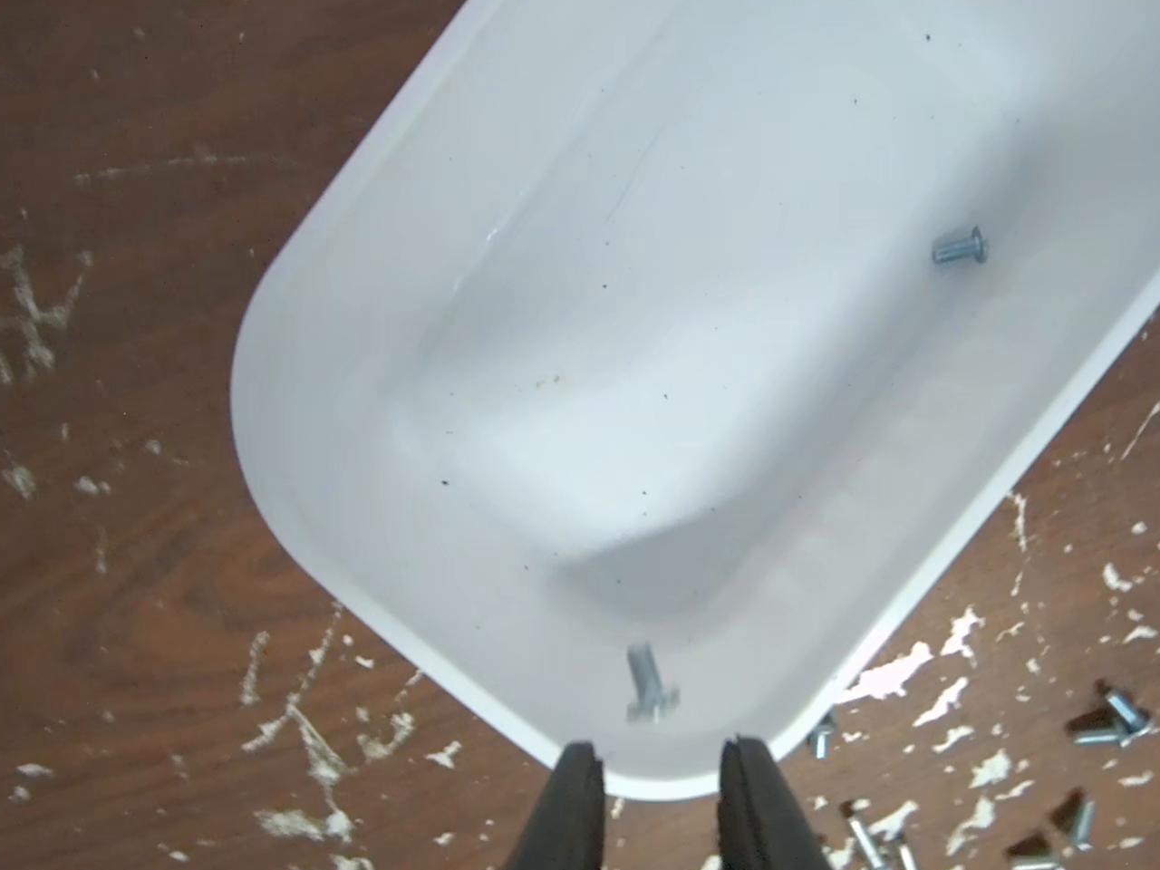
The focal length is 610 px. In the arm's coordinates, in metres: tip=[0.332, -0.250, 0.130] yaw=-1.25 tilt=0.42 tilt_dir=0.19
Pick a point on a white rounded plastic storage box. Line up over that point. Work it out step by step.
White rounded plastic storage box: at (630, 398)
Going straight down, the gripper lands at: (634, 567)
Gap right in the picture ≈ 0.000 m
Gap up in the picture ≈ 0.053 m
Picture right, in the arm's axes = (cos(yaw), sin(yaw)) = (cos(-1.25), sin(-1.25)) = (0.315, -0.949)
Picture up, in the arm's axes = (-sin(yaw), cos(yaw)) = (0.949, 0.315)
Move = gap right × picture right + gap up × picture up = 0.000 × (0.315, -0.949) + 0.053 × (0.949, 0.315) = (0.050, 0.017) m
New position = tip + move = (0.332, -0.250) + (0.050, 0.017) = (0.382, -0.233) m
Distance to move = √(0.050² + 0.017²) = 0.053 m
Lined up to begin with (within 0.02 m)? 0.053 ≥ 0.02, so no
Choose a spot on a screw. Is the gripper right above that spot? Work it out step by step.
Screw: at (968, 246)
Going straight down, the gripper lands at: (634, 567)
Gap right in the picture ≈ 0.110 m
Gap up in the picture ≈ 0.098 m
Picture right, in the arm's axes = (cos(yaw), sin(yaw)) = (cos(-1.25), sin(-1.25)) = (0.315, -0.949)
Picture up, in the arm's axes = (-sin(yaw), cos(yaw)) = (0.949, 0.315)
Move = gap right × picture right + gap up × picture up = 0.110 × (0.315, -0.949) + 0.098 × (0.949, 0.315) = (0.128, -0.074) m
New position = tip + move = (0.332, -0.250) + (0.128, -0.074) = (0.460, -0.324) m
Distance to move = √(0.128² + (-0.074)²) = 0.148 m
Lined up (within 0.02 m)? 0.148 ≥ 0.02, so no
